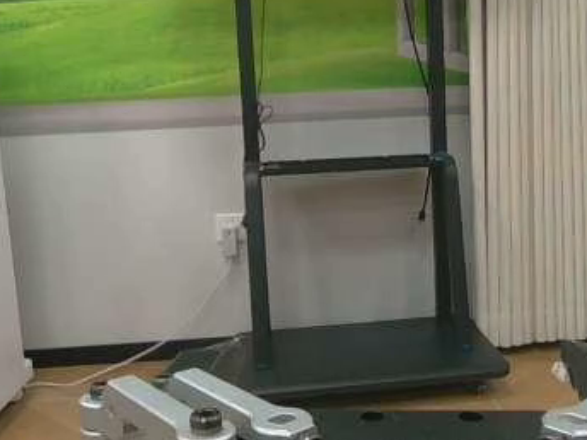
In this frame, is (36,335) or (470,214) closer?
(470,214)

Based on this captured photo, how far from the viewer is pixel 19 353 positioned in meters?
1.801

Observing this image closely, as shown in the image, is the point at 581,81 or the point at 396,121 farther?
the point at 396,121

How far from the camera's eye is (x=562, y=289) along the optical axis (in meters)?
1.865

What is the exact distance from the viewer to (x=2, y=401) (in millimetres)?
1690

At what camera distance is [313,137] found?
1.964 m

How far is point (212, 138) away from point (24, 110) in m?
0.526

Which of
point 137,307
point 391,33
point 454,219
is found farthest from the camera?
point 137,307

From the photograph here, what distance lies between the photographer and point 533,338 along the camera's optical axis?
1.893m

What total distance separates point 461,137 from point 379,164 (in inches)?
15.11

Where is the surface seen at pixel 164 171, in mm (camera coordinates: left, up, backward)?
(366, 143, -1990)

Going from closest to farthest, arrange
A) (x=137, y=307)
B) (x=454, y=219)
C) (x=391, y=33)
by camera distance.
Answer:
(x=454, y=219) → (x=391, y=33) → (x=137, y=307)

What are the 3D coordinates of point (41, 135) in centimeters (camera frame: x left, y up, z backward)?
(70.6, 24.2, -197.9)

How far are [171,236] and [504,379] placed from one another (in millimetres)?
1028

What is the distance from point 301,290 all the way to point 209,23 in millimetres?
826

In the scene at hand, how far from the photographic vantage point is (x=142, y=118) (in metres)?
1.965

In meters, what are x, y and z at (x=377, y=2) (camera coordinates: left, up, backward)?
(-0.245, 0.628, -1.891)

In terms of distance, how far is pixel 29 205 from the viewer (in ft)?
6.609

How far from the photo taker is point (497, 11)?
5.756 feet

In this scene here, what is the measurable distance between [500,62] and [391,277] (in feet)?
2.339

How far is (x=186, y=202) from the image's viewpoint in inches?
78.90

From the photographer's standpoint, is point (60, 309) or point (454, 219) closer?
point (454, 219)

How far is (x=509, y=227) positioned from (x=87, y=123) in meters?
1.233
